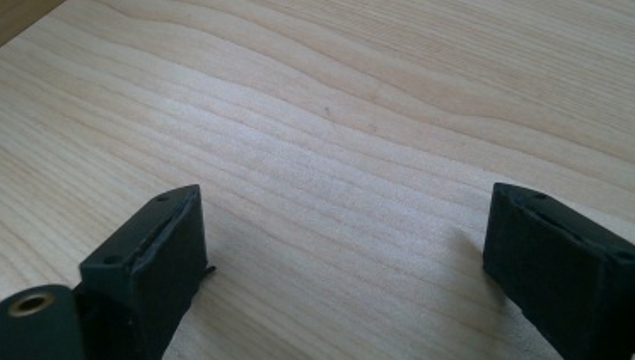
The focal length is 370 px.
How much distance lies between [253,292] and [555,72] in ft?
0.433

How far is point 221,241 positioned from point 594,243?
8.5cm

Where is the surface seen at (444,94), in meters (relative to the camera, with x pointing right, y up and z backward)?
(0.045, 0.030, -0.132)

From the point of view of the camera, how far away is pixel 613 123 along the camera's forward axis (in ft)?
0.414

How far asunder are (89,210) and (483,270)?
0.114 meters

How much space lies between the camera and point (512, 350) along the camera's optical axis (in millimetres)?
92

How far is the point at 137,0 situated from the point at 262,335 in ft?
0.479

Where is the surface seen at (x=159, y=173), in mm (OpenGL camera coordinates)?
(-49, 2, -115)

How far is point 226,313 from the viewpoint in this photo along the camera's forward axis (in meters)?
0.095

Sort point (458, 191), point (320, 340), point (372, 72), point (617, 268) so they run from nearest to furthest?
point (617, 268) → point (320, 340) → point (458, 191) → point (372, 72)

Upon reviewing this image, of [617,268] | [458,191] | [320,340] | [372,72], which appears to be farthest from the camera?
[372,72]

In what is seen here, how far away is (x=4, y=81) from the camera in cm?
13.2

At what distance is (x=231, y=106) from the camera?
0.128m

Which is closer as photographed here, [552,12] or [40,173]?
[40,173]

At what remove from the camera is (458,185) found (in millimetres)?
114

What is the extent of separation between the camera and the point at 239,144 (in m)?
0.121

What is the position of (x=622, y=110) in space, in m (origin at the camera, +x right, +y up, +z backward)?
(0.106, 0.024, -0.129)

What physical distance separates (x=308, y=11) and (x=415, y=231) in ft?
0.335

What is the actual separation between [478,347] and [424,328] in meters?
0.014

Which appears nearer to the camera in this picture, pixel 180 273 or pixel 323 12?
pixel 180 273

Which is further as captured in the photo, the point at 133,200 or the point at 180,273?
the point at 133,200

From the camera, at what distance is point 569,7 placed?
0.156m

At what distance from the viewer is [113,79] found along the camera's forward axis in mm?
134
